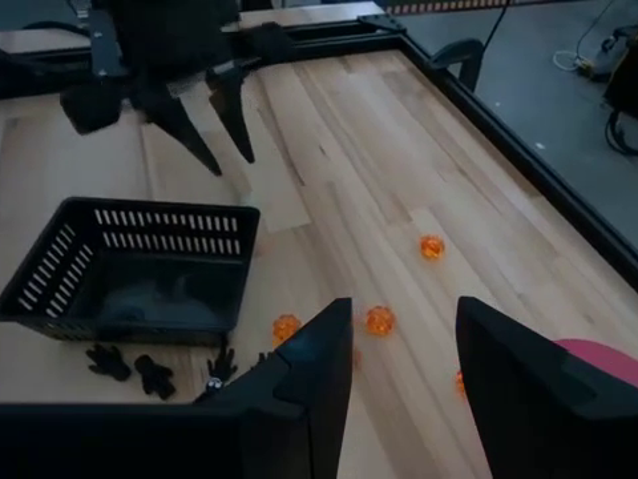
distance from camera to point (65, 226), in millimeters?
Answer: 356 mm.
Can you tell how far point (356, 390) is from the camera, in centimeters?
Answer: 31.0 cm.
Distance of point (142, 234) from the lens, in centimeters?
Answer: 37.7 cm.
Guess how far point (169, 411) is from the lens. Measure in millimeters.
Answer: 37 mm.
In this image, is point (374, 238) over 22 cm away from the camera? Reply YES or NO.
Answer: YES.
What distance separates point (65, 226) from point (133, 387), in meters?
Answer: 0.139 m.
